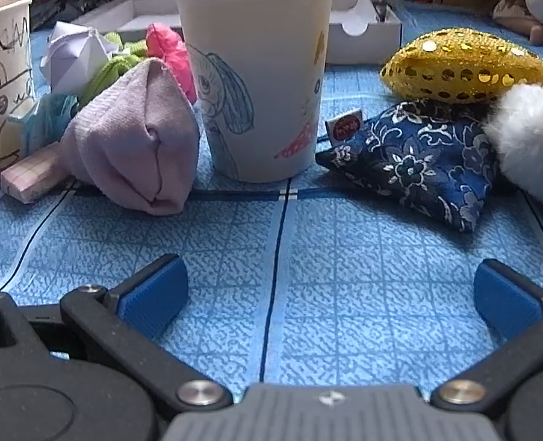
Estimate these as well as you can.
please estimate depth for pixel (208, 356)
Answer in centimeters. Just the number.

13.1

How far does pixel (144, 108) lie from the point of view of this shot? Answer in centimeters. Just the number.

16.9

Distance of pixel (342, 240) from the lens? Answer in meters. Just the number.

0.170

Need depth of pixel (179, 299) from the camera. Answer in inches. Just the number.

5.6

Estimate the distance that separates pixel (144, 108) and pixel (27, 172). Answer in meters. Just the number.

0.082

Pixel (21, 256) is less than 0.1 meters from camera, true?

No.

